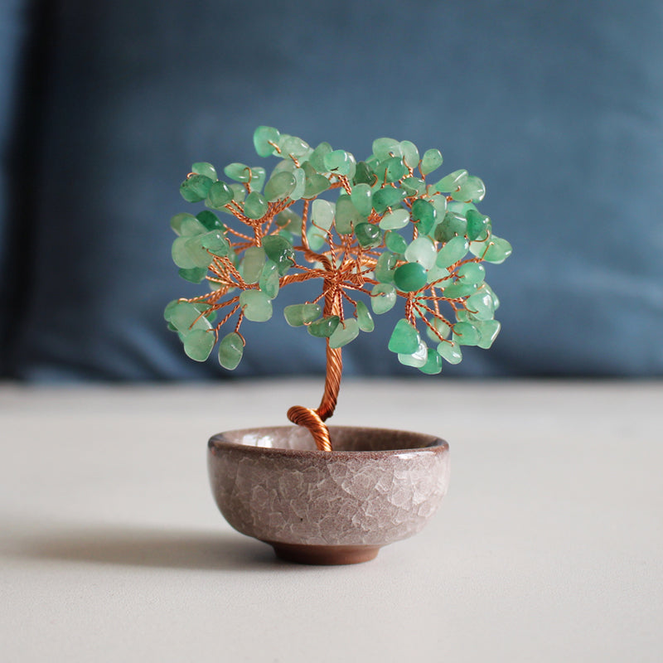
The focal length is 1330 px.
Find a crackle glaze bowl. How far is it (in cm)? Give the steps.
Location: (328, 489)
Opposite edges: (212, 487), (446, 491)
Apparent size = √((446 - 212)² + (491 - 487)²) = 234 px
Physical size ≈ 5.7 cm
Depth = focal length · physical size / apparent size = 1330 · 5.7 / 234 = 32.4 cm
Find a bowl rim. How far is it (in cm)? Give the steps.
Location: (328, 455)
Opposite edges: (207, 443), (447, 445)
Apparent size = √((447 - 207)² + (445 - 443)²) = 240 px
Physical size ≈ 6.0 cm
Depth = focal length · physical size / apparent size = 1330 · 6.0 / 240 = 33.2 cm
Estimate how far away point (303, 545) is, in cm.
32.4
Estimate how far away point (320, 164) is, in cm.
32.6
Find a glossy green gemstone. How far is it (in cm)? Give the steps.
Location: (187, 318)
Opposite edges: (171, 310), (210, 327)
Apparent size = √((210 - 171)² + (327 - 310)²) = 43 px
Physical size ≈ 1.1 cm
Depth = focal length · physical size / apparent size = 1330 · 1.1 / 43 = 34.0 cm
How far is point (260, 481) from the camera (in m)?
0.323
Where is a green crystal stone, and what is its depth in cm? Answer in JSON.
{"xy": [346, 215], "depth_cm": 32.2}
